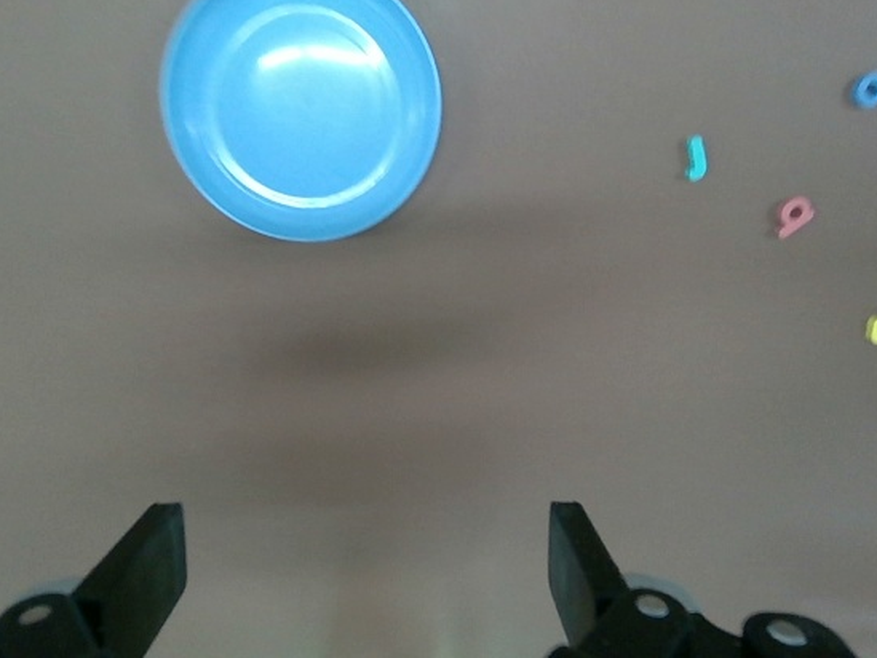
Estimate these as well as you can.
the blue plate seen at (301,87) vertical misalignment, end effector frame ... up 0.179 m
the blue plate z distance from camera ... 0.453 m
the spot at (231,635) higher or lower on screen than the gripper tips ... lower
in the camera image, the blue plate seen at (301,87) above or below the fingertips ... above
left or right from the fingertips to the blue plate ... left
